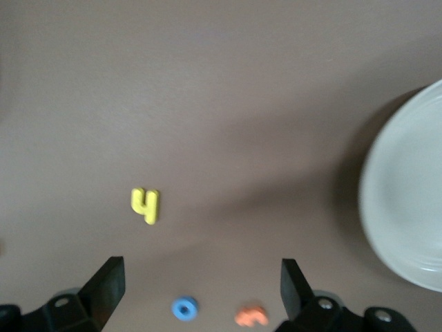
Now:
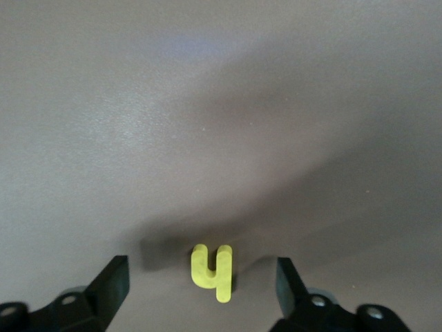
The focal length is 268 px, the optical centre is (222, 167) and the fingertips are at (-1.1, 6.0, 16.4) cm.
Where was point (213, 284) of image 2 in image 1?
[144, 212]
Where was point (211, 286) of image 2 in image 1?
[143, 213]
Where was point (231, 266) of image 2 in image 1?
[155, 201]
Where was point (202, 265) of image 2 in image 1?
[138, 199]
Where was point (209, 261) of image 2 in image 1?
[142, 196]
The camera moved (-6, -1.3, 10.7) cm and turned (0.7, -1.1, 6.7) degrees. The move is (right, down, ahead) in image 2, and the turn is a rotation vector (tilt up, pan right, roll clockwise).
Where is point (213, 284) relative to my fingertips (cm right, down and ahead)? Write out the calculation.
In image 1: (144, 212)
Lens distortion: small
Corrected for the turn = (144, 212) rotated by (-0.7, 1.1, -6.7) degrees = (155, 224)
Parallax in y = 224 − 284 = -60 px
Pixels from centre = 224 − 167 = 57 px
Depth = (focal length × move down − pixels from centre × move ahead) ÷ parallax = (268 × (-1.3) − 57 × 10.7) ÷ (-60) = (-348.4 − 609.9) ÷ (-60) = -958.3 ÷ (-60) = 16.0 cm
Right of the camera = (x − centre x) × depth ÷ focal length = (213 − 222) × 16.0 ÷ 268 = -0.5 cm
Down from the camera = (y − centre y) × depth ÷ focal length = (284 − 167) × 16.0 ÷ 268 = 7.0 cm
From the fingertips = (right, down, depth) − fingertips = (-0.5, 7.0, 16.0) − (-1.1, 6.0, 16.4) = (0.6, 1.0, -0.4) cm
Would the fingertips close on that exact spot? maybe
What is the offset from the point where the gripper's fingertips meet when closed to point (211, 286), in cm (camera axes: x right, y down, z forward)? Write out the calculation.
In image 1: (143, 213)
Lens distortion: small
Corrected for the turn = (143, 213) rotated by (-0.7, 1.1, -6.7) degrees = (154, 225)
Parallax in y = 225 − 286 = -61 px
Pixels from centre = 225 − 167 = 58 px
Depth = (focal length × move down − pixels from centre × move ahead) ÷ parallax = (268 × (-1.3) − 58 × 10.7) ÷ (-61) = (-348.4 − 620.6) ÷ (-61) = -969 ÷ (-61) = 15.9 cm
Right of the camera = (x − centre x) × depth ÷ focal length = (211 − 222) × 15.9 ÷ 268 = -0.7 cm
Down from the camera = (y − centre y) × depth ÷ focal length = (286 − 167) × 15.9 ÷ 268 = 7.1 cm
From the fingertips = (right, down, depth) − fingertips = (-0.7, 7.1, 15.9) − (-1.1, 6.0, 16.4) = (0.4, 1.1, -0.5) cm
Would the fingertips close on that exact spot? maybe
